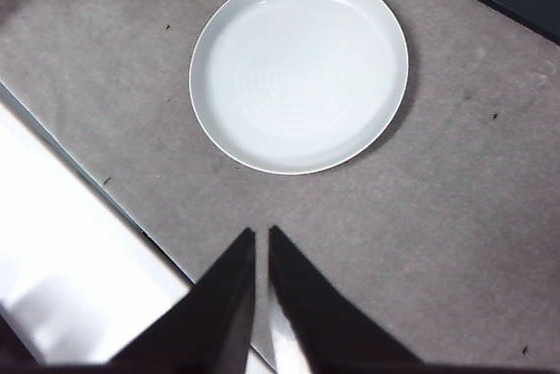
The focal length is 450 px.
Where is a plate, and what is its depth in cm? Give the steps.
Position in the image: (298, 65)
Opposite edges: (189, 72), (407, 72)
Apparent size = 407 - 189 = 218 px
True size ~ 18.7 cm
Depth = focal length * true size / apparent size = 450 * 18.7 / 218 = 38.6 cm
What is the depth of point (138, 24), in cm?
45.0
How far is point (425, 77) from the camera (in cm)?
37.0
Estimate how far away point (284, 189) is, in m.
0.37
